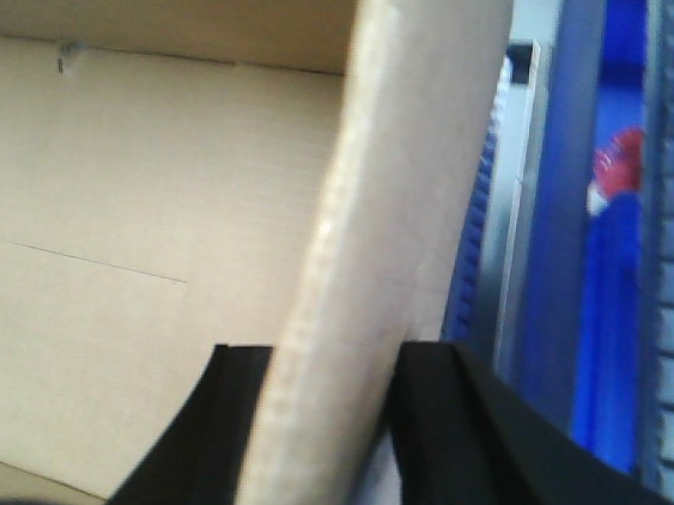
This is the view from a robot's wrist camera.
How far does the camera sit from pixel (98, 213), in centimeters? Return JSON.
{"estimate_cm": 35.2}
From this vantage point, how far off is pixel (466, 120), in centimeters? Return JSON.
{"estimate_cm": 14.1}
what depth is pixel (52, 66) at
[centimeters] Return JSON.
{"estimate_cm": 37.2}
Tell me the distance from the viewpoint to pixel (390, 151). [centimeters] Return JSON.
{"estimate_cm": 8.2}
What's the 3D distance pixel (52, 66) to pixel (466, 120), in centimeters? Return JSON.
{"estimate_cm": 32.5}
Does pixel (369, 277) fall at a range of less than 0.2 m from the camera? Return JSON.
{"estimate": true}
